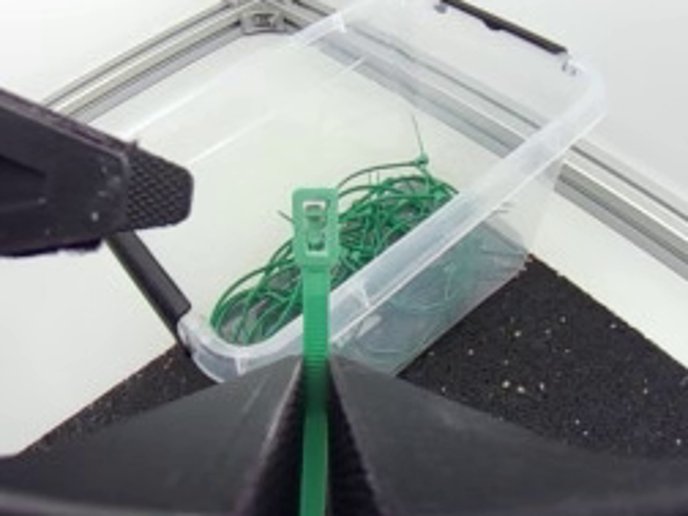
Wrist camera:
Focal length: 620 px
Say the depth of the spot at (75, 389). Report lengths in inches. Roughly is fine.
18in
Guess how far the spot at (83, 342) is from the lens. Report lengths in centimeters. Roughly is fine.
49cm
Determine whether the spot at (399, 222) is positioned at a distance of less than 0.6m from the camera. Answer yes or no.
yes
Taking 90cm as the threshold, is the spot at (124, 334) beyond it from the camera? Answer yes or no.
no
